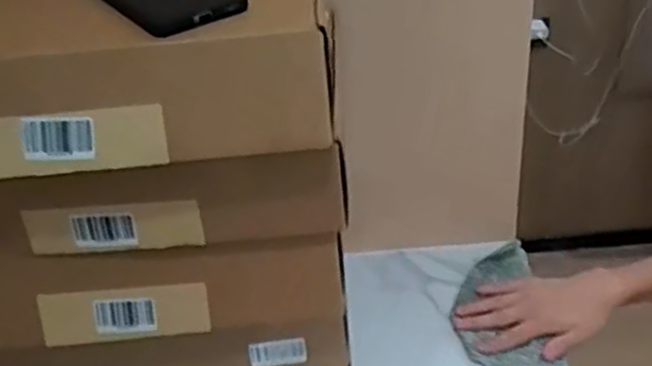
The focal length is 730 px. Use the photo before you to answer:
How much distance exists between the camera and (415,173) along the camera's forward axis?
2.964ft

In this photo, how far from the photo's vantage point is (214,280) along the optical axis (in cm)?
60.0

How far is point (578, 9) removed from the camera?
1.730 meters

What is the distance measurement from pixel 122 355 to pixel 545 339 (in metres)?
0.433

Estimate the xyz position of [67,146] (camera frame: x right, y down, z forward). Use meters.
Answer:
(-0.183, -0.026, 0.516)

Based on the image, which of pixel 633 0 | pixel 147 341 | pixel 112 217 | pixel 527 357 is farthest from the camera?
pixel 633 0

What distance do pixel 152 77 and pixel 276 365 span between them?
29.7 centimetres

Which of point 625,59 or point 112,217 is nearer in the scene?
point 112,217

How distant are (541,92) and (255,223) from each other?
1.415m

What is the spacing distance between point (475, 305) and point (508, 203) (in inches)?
5.68

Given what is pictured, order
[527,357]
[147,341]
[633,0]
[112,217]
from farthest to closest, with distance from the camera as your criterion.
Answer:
[633,0], [527,357], [147,341], [112,217]

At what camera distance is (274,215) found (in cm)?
56.7

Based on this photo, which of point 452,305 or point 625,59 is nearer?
point 452,305

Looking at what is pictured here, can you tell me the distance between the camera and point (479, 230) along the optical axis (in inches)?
36.37

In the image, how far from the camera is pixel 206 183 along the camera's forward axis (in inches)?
21.34

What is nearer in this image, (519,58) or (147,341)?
(147,341)

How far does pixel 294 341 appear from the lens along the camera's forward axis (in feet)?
2.161

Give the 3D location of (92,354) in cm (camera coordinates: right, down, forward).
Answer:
(-20.3, 14.9, 64.0)

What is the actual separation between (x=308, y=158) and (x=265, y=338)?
199 millimetres

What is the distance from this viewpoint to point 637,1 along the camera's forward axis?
170.8 centimetres

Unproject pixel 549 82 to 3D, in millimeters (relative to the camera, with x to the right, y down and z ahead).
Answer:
(555, -250, 1816)

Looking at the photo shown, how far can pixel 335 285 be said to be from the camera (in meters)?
0.623

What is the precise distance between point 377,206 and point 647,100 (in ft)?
3.961
